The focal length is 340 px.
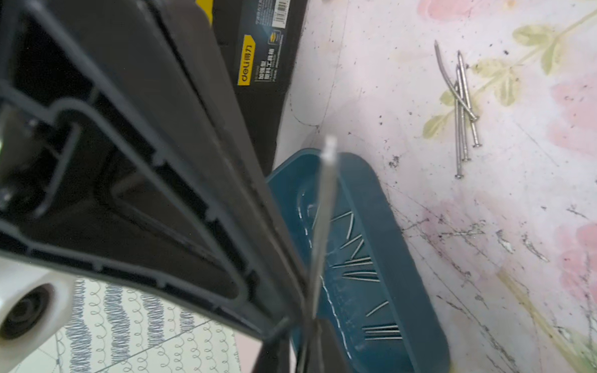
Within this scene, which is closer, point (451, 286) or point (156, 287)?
point (156, 287)

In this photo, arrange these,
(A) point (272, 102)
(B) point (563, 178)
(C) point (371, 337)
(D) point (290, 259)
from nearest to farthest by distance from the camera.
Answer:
(D) point (290, 259)
(B) point (563, 178)
(C) point (371, 337)
(A) point (272, 102)

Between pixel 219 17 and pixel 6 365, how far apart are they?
0.944 feet

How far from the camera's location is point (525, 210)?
255 mm

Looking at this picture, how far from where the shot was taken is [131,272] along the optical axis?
82 millimetres

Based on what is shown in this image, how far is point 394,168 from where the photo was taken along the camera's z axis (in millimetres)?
335

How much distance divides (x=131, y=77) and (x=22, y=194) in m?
0.04

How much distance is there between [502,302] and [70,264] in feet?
0.98

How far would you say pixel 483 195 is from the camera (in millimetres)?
275

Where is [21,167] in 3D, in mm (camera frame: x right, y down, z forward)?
(-61, -4, 74)

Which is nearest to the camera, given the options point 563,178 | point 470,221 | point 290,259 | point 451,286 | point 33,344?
point 290,259

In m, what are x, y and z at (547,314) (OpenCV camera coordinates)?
(0.181, 0.085, 0.257)

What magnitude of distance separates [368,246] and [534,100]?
0.16m

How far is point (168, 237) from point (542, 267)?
0.27 metres

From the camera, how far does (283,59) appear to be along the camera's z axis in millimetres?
400

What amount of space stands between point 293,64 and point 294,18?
5.4 centimetres

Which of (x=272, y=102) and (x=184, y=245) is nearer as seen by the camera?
(x=184, y=245)

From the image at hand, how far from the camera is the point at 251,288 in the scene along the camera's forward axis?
80mm

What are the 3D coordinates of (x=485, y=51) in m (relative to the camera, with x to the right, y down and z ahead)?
(0.145, -0.099, 0.252)

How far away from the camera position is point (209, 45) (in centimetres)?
8.3

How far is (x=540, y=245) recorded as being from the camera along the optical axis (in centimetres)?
25.1

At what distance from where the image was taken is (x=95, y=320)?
56.6cm

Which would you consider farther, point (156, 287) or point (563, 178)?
point (563, 178)
